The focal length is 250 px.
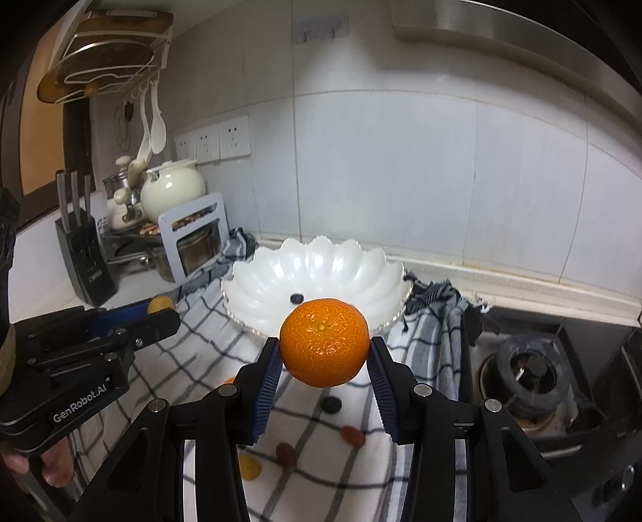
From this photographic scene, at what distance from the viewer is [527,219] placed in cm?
34.5

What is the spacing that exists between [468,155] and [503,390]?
14.50 inches

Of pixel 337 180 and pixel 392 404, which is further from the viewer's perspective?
pixel 337 180

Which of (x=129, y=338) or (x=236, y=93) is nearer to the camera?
(x=129, y=338)

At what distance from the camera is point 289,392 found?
0.271 meters

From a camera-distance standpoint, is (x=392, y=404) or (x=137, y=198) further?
(x=137, y=198)

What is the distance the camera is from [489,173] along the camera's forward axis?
1.110 ft

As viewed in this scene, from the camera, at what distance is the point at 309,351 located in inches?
4.11

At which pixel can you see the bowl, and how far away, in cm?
(316,273), 47.7 cm

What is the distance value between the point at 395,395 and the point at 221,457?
59mm

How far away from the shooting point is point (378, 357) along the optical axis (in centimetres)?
10.0

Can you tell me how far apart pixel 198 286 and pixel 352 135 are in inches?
16.49

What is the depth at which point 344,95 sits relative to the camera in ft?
1.180

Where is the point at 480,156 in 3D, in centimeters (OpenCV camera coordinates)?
(27.2, -20.9, 33.2)

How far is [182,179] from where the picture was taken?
0.433 meters

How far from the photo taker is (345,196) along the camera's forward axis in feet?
1.517

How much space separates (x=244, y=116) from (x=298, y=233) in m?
0.294

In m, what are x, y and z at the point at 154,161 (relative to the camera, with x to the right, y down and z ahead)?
(-0.529, -0.357, 0.574)

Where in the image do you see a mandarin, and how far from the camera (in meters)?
[324, 347], 0.104 meters
